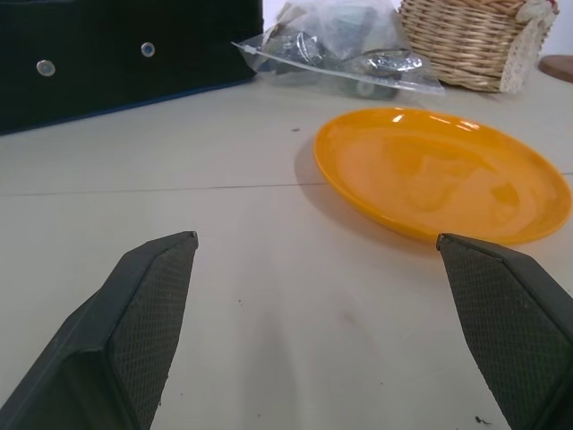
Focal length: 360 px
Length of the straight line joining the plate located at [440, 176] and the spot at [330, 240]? 13.1 centimetres
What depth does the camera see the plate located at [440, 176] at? 29.9 centimetres
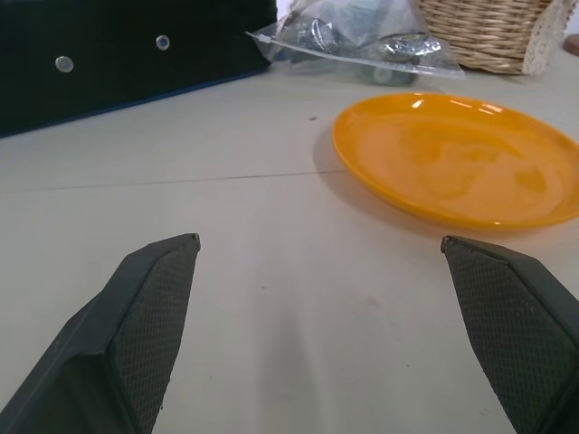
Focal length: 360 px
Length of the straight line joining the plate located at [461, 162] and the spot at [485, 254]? 23.8 centimetres
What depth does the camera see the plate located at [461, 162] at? 29.4 centimetres
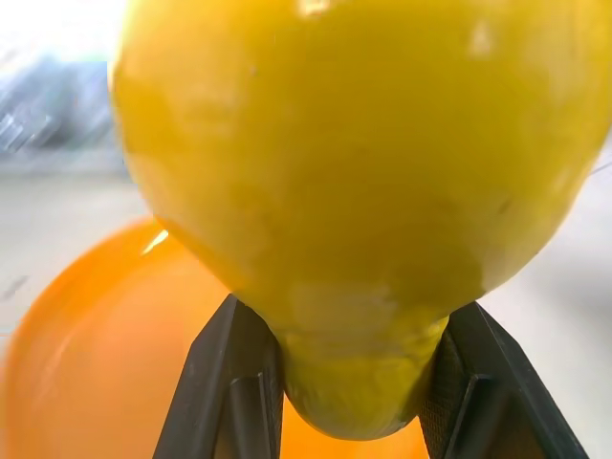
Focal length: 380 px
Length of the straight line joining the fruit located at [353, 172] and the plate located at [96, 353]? 17.5 centimetres
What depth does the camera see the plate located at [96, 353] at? 17.9 centimetres
